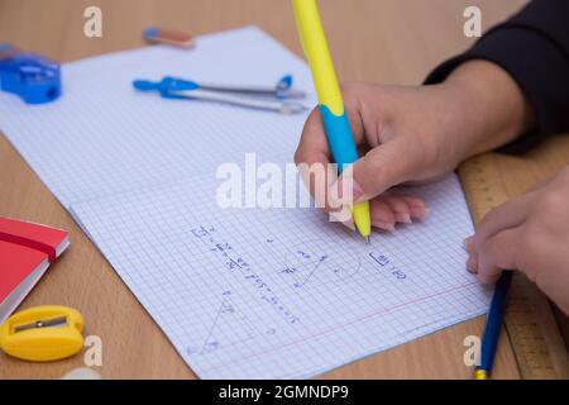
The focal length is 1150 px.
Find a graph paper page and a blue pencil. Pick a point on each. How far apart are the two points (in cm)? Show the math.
Graph paper page: pixel (285, 279), depth ≈ 58.3 cm
Blue pencil: pixel (493, 327), depth ≈ 55.7 cm
Offset in the image plane ≈ 10.4 cm
Depth offset = 58.3 − 55.7 = 2.6 cm
Total distance = √(offset in the image plane² + depth offset²) = √(10.4² + 2.6²) = 10.7 cm
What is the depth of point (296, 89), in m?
0.772
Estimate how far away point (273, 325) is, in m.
0.554
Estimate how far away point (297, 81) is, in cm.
78.6
